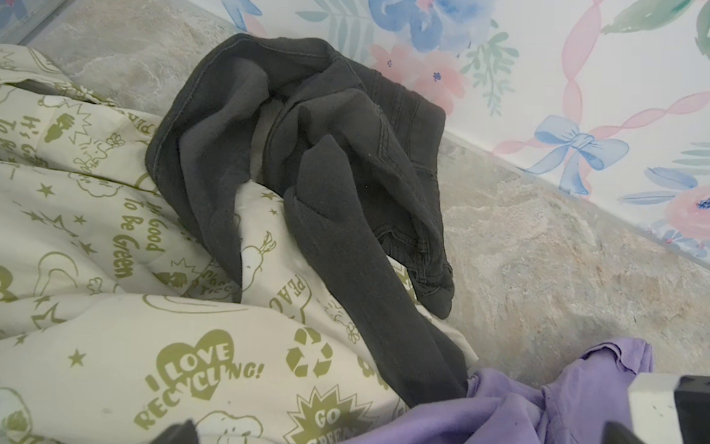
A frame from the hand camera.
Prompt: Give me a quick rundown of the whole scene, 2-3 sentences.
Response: Several rumpled fabrics are piled on a beige stone-look surface: a cream one with green print, a dark grey one lying over it, and a purple one at the bottom. Behind them is a white surface with pastel flowers, leaves and ribbons. A white and black object pokes in at the bottom right.

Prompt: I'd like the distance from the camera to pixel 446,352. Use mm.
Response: 369 mm.

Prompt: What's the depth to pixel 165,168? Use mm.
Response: 353 mm.

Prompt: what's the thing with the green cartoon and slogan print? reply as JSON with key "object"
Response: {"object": "cream printed cloth"}

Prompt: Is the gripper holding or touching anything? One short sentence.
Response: I can't tell for sure, as only dark tips show at the bottom edge and no clear grasp is visible.

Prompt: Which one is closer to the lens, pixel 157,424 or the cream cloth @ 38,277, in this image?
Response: Pixel 157,424.

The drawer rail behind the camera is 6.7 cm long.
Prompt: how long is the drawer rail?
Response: 6.7 cm

